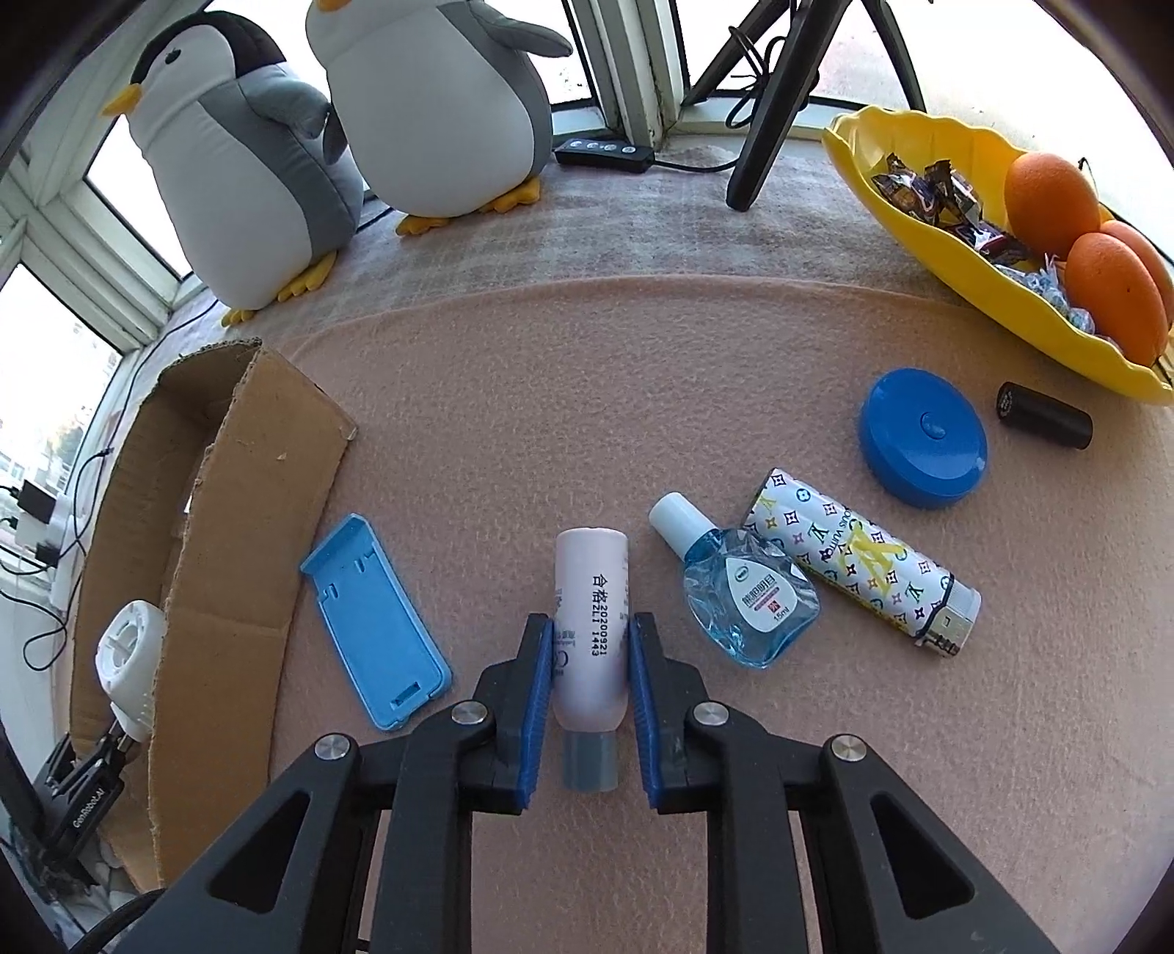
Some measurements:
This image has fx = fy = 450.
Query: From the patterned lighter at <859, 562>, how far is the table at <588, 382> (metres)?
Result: 0.113 m
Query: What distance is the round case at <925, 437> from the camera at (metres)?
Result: 0.115 m
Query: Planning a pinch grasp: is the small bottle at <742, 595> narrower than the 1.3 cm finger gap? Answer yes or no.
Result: no
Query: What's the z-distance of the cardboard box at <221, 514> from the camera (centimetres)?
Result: 11.8 cm
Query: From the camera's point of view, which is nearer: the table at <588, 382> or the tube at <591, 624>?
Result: the tube
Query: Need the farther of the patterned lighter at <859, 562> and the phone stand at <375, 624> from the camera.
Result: the phone stand
